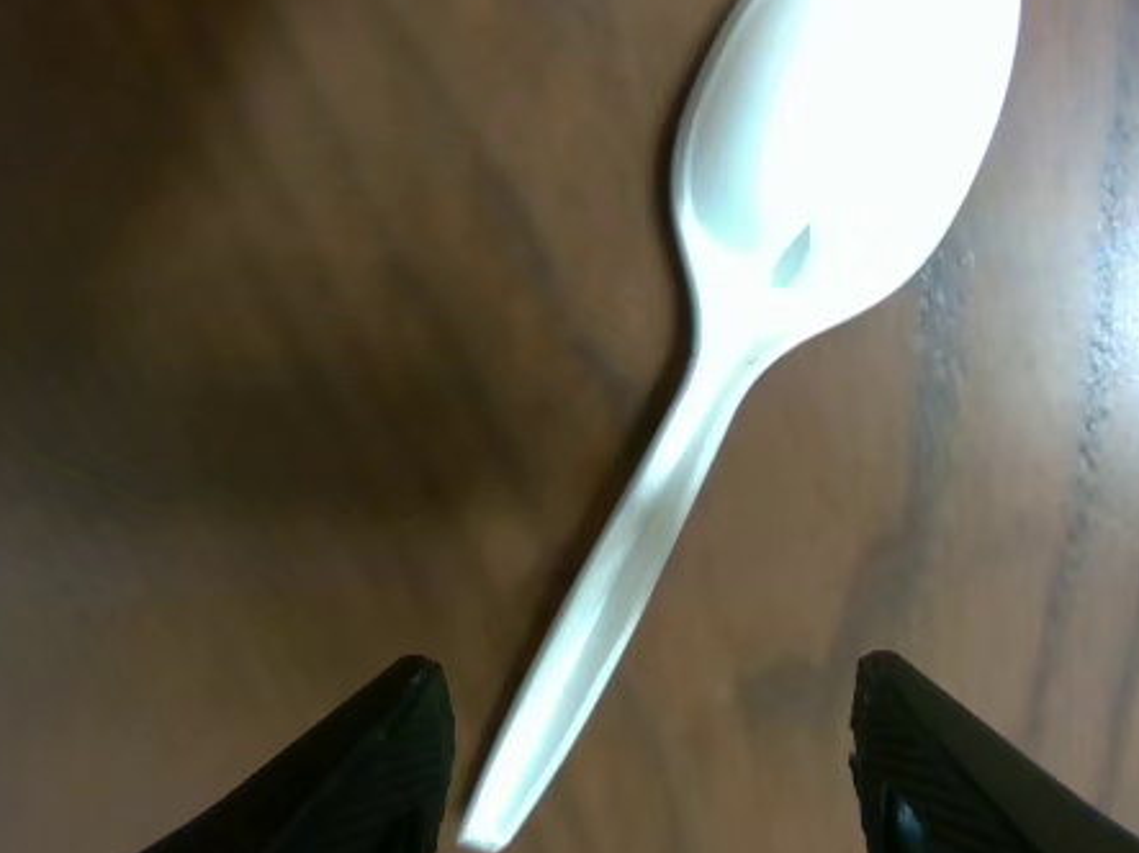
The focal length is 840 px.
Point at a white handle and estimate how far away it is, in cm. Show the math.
Location: (584, 643)
Endpoints: (576, 584), (640, 616)
Span in the image = sqrt((640 - 576)**2 + (616 - 584)**2) = 72 px
Physical span ~ 1.2 cm
Distance = focal length * physical span / span in the image = 840 * 1.2 / 72 = 14.0 cm
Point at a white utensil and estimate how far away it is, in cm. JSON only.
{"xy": [842, 111], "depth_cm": 10.6}
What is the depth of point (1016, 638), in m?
0.14
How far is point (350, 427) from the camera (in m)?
0.13
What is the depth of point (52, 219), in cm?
12.4
